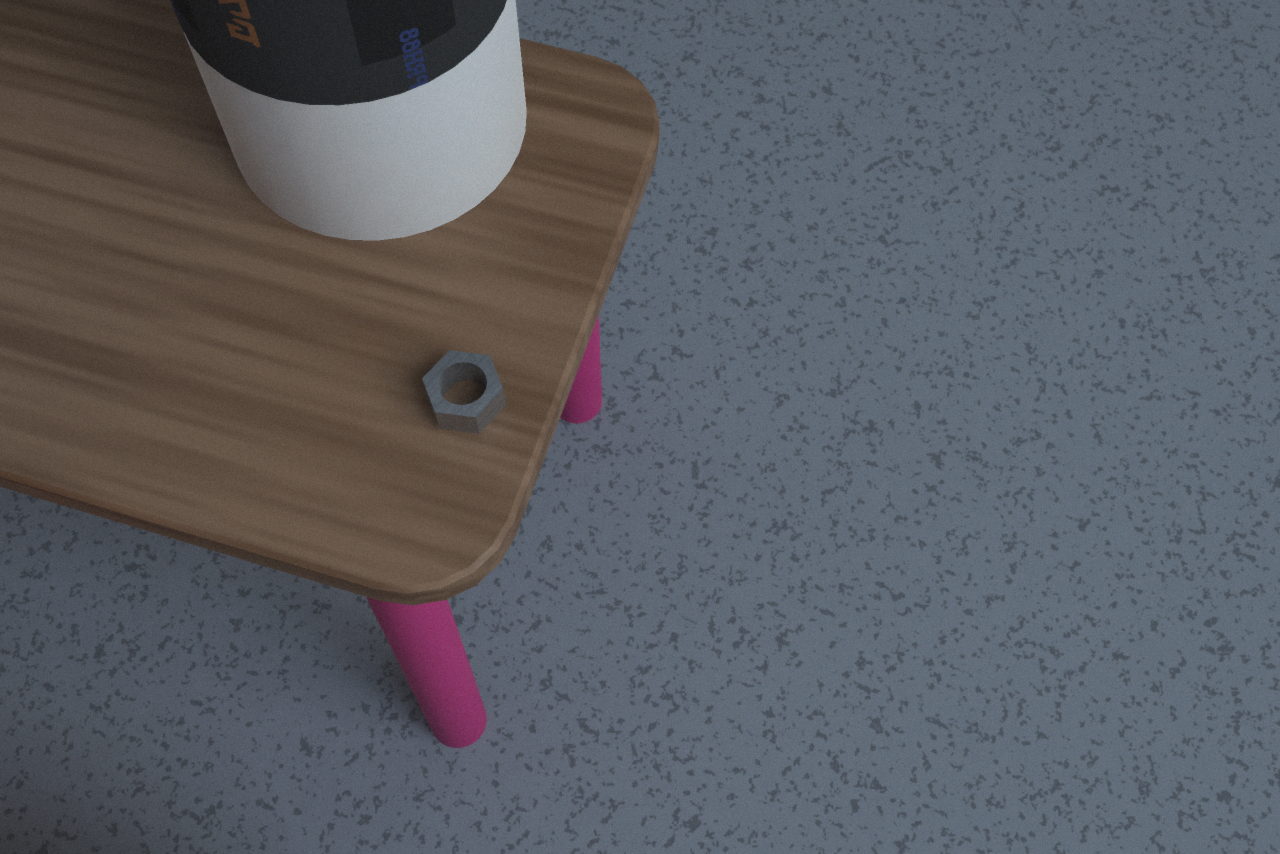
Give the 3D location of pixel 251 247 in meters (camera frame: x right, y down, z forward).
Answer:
(-0.075, -0.035, 0.269)

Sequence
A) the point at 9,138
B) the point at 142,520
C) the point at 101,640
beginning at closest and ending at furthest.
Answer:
the point at 142,520, the point at 9,138, the point at 101,640

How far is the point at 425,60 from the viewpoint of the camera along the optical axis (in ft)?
0.759

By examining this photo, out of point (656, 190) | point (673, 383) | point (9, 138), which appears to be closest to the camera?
point (9, 138)

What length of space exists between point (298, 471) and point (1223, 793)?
25.4 cm

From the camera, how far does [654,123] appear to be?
0.929ft

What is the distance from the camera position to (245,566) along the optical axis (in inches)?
15.11

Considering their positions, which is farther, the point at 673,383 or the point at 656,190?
the point at 656,190

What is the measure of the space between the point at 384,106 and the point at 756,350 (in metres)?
0.199

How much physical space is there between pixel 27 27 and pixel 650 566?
0.203 meters

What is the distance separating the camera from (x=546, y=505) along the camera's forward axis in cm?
39.3

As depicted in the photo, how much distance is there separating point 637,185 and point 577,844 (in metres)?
0.172

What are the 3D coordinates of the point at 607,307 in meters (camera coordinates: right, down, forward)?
(-0.010, -0.037, 0.423)

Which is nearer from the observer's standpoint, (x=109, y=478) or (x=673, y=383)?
(x=109, y=478)

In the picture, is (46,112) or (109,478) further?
(46,112)

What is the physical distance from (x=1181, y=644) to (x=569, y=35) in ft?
0.904

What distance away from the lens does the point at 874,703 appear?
0.368 metres

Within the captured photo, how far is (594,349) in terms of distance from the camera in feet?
1.223

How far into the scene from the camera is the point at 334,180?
25.3cm

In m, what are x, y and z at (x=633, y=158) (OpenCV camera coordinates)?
(-0.001, -0.054, 0.279)

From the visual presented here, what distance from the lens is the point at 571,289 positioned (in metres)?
0.265

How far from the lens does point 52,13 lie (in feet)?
0.969

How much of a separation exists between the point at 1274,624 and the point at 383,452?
0.260 m
